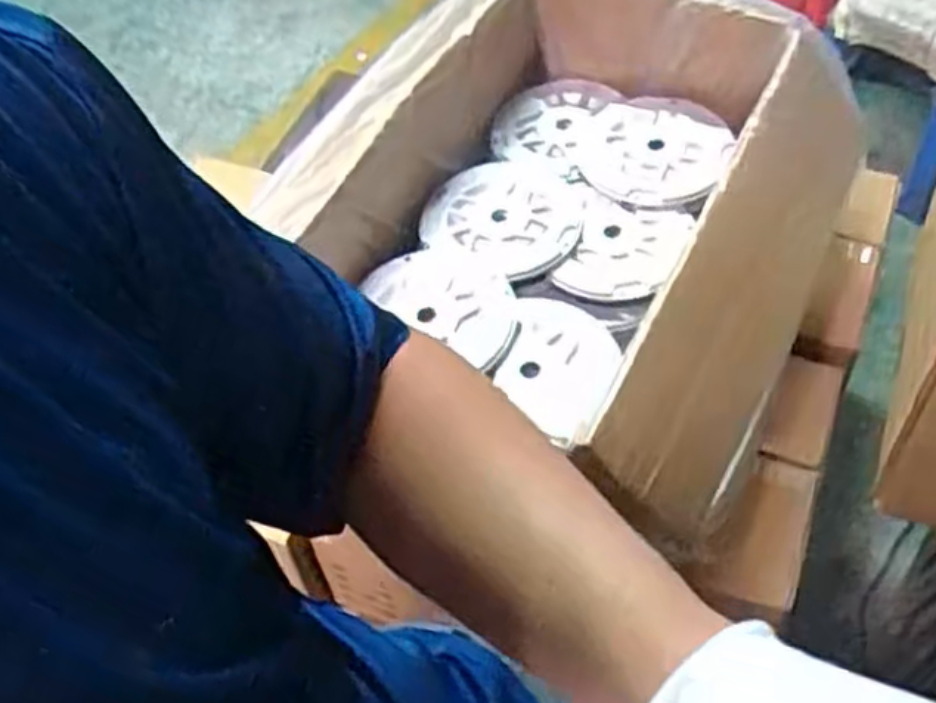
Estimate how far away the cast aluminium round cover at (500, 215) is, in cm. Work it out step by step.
Edge pixels: (419, 221), (582, 221)
True size ≈ 14.3 cm
Size in the image = 582 − 419 = 163 px
Focal length ≈ 960 px
Depth = focal length × true size / size in the image = 960 × 14.3 / 163 = 84.2 cm
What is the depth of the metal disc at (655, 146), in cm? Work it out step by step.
Edge pixels: (577, 150), (733, 150)
True size ≈ 14.3 cm
Size in the image = 733 − 577 = 156 px
Depth = focal length × true size / size in the image = 960 × 14.3 / 156 = 88.0 cm
